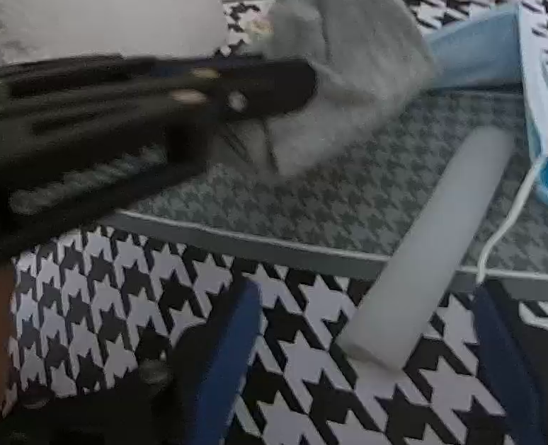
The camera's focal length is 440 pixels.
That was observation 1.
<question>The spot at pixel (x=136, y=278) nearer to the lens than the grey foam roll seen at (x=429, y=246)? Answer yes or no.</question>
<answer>no</answer>
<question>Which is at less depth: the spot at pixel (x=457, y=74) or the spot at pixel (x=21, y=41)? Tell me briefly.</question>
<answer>The closer one is the spot at pixel (x=21, y=41).</answer>
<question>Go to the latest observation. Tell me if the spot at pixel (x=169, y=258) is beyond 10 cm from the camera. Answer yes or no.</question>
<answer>yes</answer>
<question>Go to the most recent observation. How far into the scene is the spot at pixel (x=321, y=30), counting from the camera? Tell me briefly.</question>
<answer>Approximately 14.3 cm.</answer>
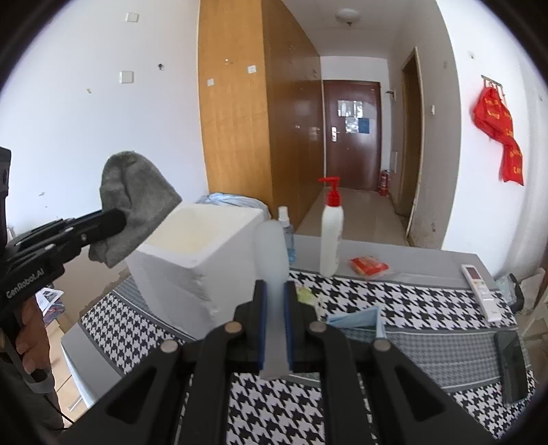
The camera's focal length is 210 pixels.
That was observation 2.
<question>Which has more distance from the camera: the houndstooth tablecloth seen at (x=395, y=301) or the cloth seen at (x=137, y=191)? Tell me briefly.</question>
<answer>The houndstooth tablecloth sits farther back.</answer>
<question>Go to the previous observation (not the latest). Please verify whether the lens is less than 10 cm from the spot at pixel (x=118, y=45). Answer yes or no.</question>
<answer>no</answer>
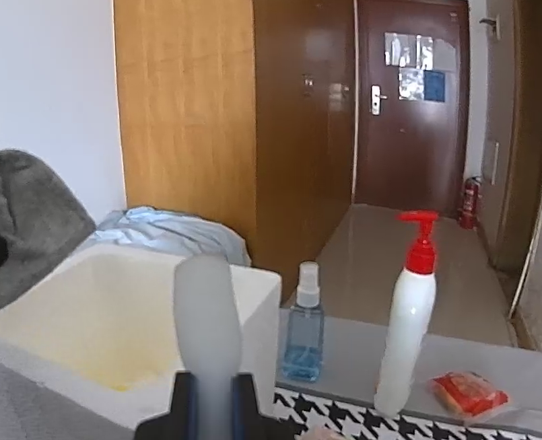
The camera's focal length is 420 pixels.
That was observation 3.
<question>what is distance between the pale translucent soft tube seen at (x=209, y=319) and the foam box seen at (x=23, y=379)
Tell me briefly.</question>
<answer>Close to 12.2 cm.</answer>
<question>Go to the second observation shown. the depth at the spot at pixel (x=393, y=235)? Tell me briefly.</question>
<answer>Its depth is about 203.2 cm.</answer>
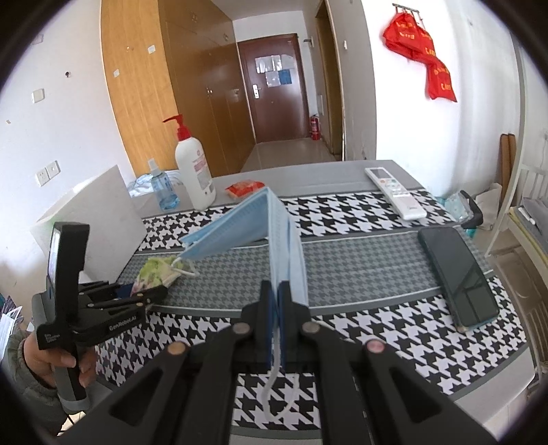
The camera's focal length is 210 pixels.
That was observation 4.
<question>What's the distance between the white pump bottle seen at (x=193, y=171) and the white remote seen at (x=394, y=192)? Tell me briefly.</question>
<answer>36.5 cm or so.</answer>
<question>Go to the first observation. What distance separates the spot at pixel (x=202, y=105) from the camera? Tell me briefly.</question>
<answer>It's roughly 9.2 cm from the lens.</answer>
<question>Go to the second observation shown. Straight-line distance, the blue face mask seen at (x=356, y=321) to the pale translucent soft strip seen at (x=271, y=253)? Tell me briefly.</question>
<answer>approx 22.7 cm</answer>
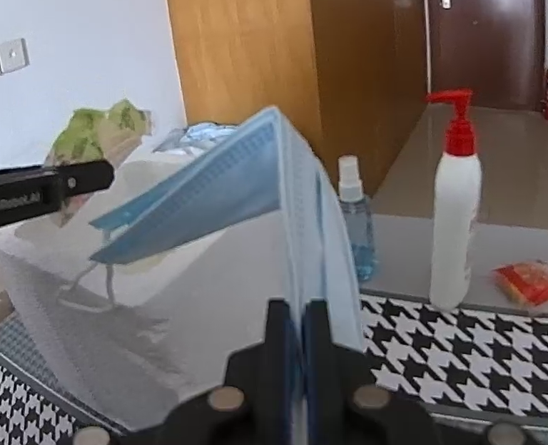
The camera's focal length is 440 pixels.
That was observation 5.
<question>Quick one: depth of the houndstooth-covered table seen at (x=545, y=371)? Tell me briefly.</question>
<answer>Its depth is about 29.4 cm.</answer>
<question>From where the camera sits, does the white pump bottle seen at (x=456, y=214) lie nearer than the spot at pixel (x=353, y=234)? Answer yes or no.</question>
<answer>yes</answer>
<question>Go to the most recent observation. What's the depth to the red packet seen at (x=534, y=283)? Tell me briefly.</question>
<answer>35.9 cm or so.</answer>
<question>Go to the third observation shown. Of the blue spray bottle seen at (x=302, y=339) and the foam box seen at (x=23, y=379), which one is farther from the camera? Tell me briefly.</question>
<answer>That's the blue spray bottle.</answer>
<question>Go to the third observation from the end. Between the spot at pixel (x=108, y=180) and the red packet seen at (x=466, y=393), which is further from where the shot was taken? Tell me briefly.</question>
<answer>That's the spot at pixel (x=108, y=180).</answer>
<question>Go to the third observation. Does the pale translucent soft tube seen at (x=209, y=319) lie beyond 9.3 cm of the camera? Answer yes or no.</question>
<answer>yes</answer>
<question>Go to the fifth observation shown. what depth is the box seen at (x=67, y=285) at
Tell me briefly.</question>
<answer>I'd say 21.5 cm.</answer>
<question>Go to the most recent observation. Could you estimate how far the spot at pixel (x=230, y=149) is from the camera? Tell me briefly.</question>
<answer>Its depth is about 15.1 cm.</answer>
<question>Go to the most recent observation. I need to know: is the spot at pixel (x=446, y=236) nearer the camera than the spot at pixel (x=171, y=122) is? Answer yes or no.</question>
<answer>yes</answer>
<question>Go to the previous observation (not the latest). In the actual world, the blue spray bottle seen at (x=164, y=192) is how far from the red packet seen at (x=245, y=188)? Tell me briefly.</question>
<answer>About 19.2 cm.</answer>
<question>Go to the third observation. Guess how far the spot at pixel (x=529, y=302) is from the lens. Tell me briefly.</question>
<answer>Estimated at 172.9 cm.</answer>
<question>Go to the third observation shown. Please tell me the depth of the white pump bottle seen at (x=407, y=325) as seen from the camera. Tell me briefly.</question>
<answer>That's 33.6 cm.</answer>
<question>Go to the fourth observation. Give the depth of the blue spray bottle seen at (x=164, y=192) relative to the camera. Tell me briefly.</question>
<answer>42.1 cm, roughly.</answer>
